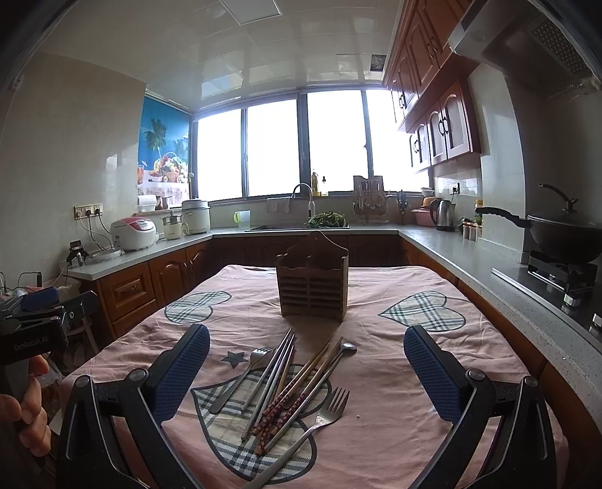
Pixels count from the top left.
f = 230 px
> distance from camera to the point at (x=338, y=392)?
0.27 m
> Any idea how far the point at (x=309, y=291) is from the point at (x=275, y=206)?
1.78 m
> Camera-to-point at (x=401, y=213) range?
1.80 m
